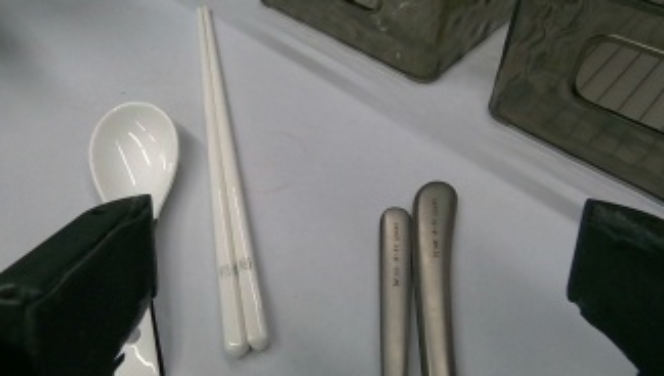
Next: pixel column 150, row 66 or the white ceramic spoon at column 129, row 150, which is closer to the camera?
white ceramic spoon at column 129, row 150
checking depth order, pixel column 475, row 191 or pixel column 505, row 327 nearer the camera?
pixel column 505, row 327
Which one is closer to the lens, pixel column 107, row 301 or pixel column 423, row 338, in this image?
pixel column 107, row 301
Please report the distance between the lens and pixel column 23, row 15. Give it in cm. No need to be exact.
33
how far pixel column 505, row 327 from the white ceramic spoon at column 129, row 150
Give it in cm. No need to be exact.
19
